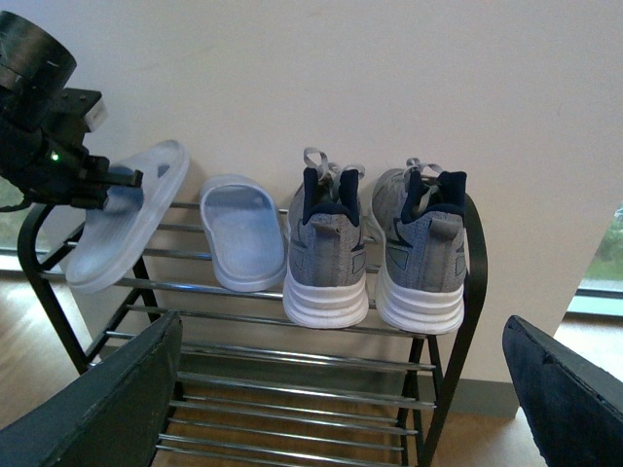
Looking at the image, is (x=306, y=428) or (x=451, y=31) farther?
(x=306, y=428)

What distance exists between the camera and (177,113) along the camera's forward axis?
0.52 meters

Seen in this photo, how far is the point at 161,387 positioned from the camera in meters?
0.09

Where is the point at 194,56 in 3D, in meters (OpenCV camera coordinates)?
(-0.147, -0.227, 0.482)

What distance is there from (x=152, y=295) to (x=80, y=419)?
2.320 feet

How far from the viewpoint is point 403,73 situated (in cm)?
46.6

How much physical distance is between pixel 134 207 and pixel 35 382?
84.1 centimetres

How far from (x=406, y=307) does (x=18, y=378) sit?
3.546 ft

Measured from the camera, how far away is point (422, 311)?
1.075 feet

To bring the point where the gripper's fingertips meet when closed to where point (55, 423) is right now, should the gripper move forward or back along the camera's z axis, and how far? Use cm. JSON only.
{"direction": "back", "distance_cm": 3.8}

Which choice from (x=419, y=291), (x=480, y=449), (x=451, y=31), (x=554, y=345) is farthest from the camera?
(x=480, y=449)

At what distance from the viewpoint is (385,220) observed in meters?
0.39

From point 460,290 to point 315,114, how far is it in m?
0.30

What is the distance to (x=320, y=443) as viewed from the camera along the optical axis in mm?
813

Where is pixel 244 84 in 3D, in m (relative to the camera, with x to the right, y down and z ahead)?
(-0.085, -0.197, 0.493)

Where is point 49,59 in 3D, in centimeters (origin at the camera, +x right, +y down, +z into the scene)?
(-20.0, -13.6, 29.3)

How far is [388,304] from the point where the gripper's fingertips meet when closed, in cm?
25.3

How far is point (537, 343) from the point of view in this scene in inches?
3.35

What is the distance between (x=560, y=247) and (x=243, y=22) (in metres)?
0.53

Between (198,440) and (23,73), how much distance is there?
0.75 metres

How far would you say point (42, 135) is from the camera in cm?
31.9

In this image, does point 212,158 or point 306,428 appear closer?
point 212,158

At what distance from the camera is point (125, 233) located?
400 mm

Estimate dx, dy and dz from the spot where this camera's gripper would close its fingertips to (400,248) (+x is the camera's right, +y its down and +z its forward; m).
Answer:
(0.069, -0.014, 0.237)

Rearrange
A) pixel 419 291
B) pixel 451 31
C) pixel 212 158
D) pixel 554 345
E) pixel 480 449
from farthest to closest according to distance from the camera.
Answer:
pixel 480 449 > pixel 212 158 > pixel 451 31 > pixel 419 291 > pixel 554 345

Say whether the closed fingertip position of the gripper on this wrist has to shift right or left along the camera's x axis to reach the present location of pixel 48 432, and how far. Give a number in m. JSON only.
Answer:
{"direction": "left", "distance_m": 0.049}

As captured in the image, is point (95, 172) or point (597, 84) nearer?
point (95, 172)
